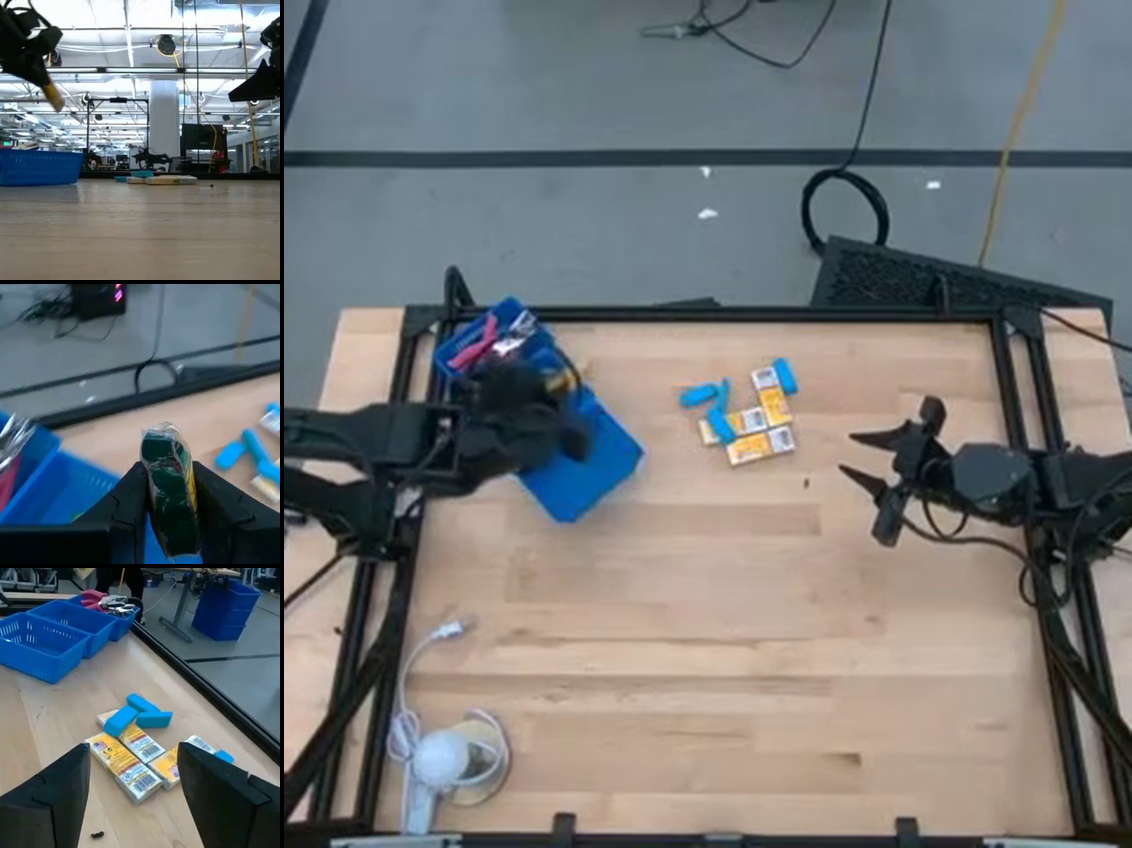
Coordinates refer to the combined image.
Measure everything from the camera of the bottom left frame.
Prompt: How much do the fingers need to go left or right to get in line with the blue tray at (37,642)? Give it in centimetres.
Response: 15.2 cm to the left.

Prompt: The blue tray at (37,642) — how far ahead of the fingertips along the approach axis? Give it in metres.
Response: Around 0.406 m.

